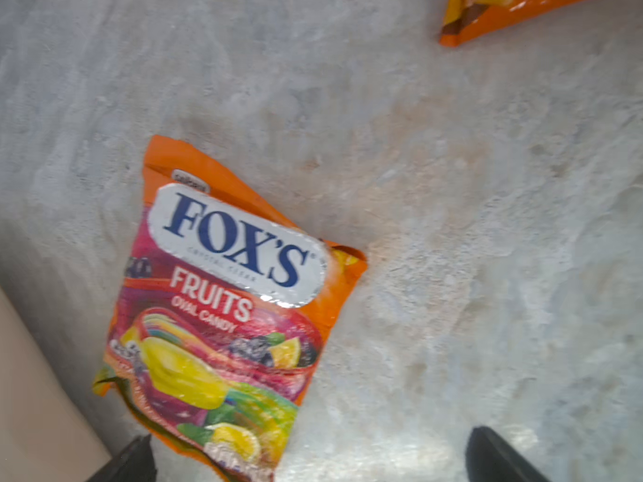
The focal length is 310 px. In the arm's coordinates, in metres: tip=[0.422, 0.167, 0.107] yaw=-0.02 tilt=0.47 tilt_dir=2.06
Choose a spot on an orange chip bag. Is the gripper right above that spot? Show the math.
Orange chip bag: at (235, 290)
Going straight down, the gripper lands at: (338, 359)
Offset right in the image ≈ -0.049 m
Offset up in the image ≈ 0.040 m
Image right, in the arm's axes = (cos(yaw), sin(yaw)) = (cos(-0.02), sin(-0.02)) = (1.000, -0.020)
Image up, in the arm's axes = (-sin(yaw), cos(yaw)) = (0.020, 1.000)
Move = offset right * image right + offset up * image up = -0.049 * (1.000, -0.020) + 0.040 * (0.020, 1.000) = (-0.048, 0.041) m
Goal = tip + move = (0.422, 0.167) + (-0.048, 0.041) = (0.374, 0.208) m
Length of the move = sqrt((-0.048)^2 + 0.041^2) = 0.063 m
Lined up (within 0.02 m)? 0.063 >= 0.02, so no
